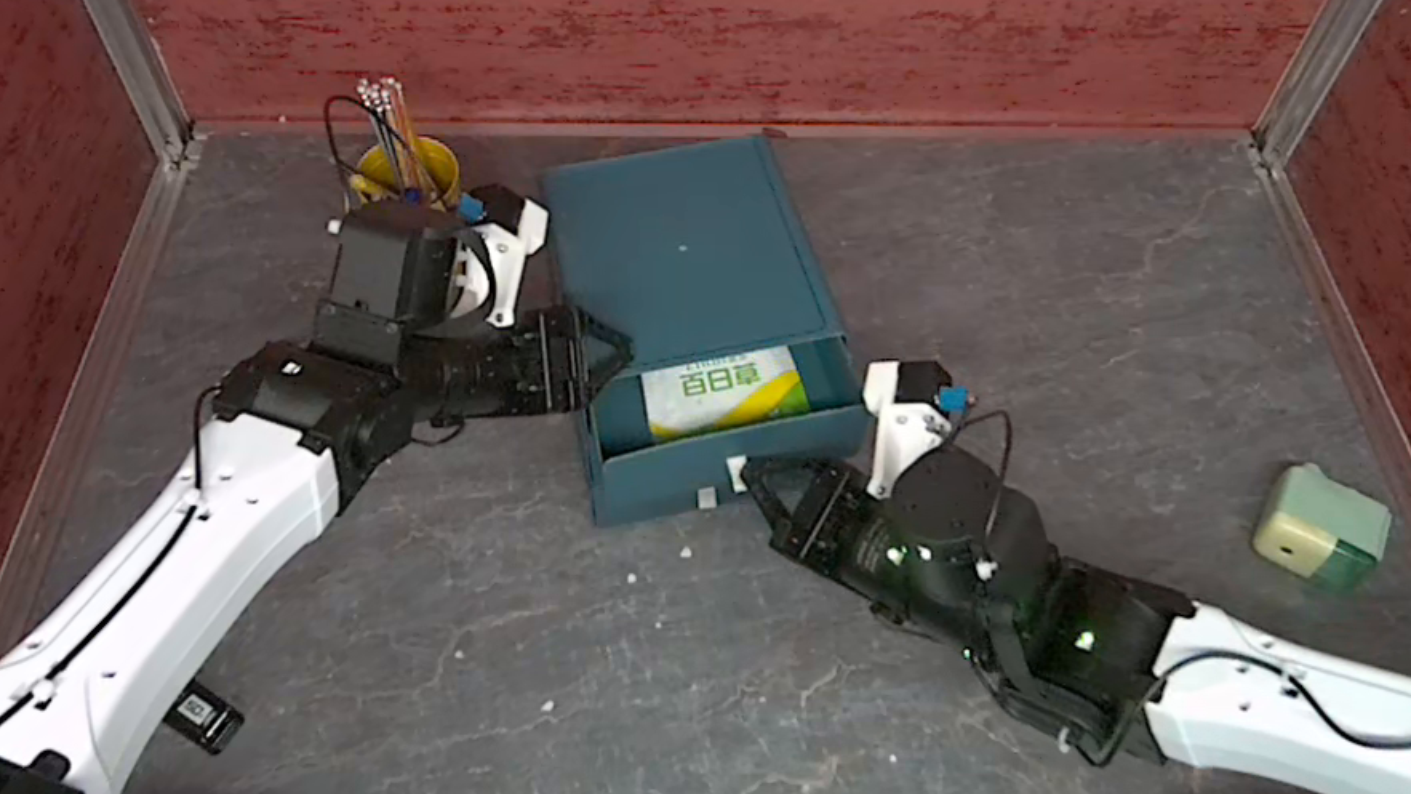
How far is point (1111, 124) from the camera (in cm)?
126.7
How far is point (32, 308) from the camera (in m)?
1.024
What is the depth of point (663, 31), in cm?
116.6
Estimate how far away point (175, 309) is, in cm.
109.4
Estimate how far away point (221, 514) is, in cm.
51.1
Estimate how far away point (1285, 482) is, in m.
0.934
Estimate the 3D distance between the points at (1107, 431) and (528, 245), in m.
0.569
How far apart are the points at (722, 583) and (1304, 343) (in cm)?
59.4
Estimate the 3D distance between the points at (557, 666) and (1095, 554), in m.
0.440
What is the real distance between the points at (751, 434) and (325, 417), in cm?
29.7
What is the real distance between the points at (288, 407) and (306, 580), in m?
0.411
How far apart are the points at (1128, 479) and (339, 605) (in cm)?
65.7
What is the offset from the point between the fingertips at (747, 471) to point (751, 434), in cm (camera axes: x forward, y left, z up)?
-1.7, -0.1, 2.8
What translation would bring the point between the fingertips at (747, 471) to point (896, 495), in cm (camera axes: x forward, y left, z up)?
-17.5, -6.6, 2.3
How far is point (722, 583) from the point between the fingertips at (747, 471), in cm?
18.8
